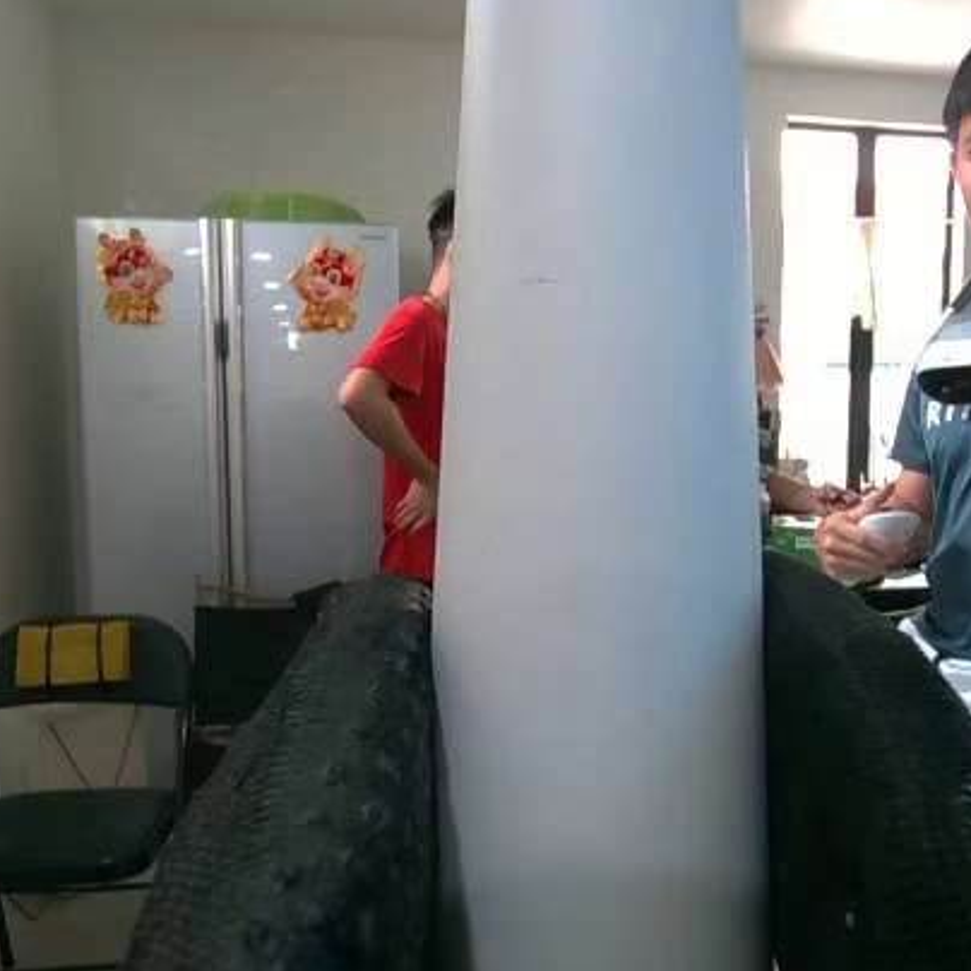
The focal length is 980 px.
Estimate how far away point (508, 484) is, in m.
0.083
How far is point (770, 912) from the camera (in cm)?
8.0
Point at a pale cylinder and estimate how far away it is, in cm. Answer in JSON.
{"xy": [599, 566], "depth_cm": 8.0}
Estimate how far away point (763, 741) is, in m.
0.082
